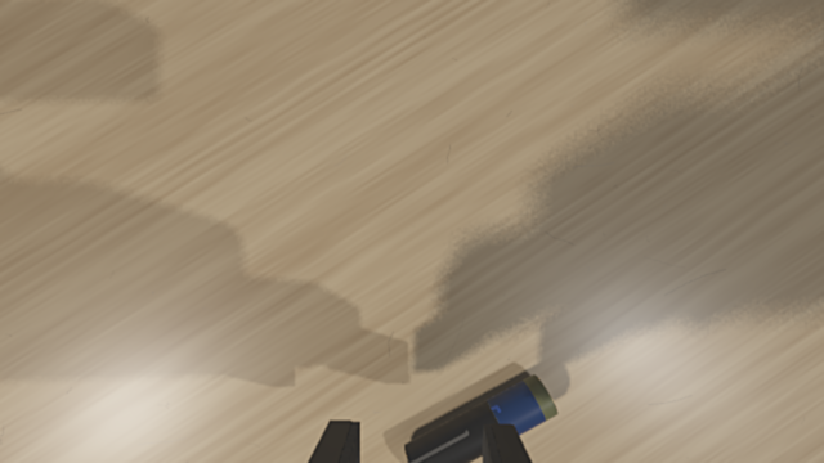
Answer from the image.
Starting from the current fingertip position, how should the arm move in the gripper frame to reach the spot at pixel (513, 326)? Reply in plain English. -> About 3.2 cm to the right, 2.0 cm up and 4.2 cm forward.
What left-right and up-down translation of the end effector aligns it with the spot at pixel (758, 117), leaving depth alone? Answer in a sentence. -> Correction is 12.1 cm to the right and 9.3 cm up.
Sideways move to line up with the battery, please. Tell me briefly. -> About 1.5 cm to the right, I think.
